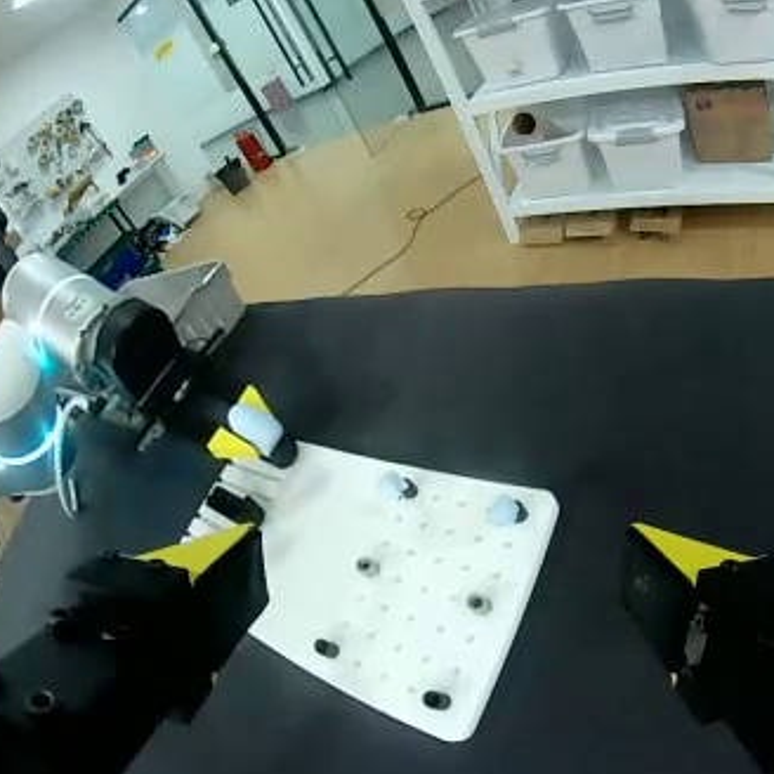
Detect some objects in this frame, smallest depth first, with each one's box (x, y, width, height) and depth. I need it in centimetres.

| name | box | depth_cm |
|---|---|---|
| white pegboard | [222, 444, 337, 297] | 27.9 |
| white plastic bin | [588, 90, 99, 101] | 133.5 |
| cardboard box | [628, 208, 54, 28] | 153.5 |
| white plastic bin | [500, 113, 97, 85] | 154.0 |
| cardboard box | [564, 210, 54, 28] | 166.3 |
| cardboard box | [519, 217, 47, 28] | 178.5 |

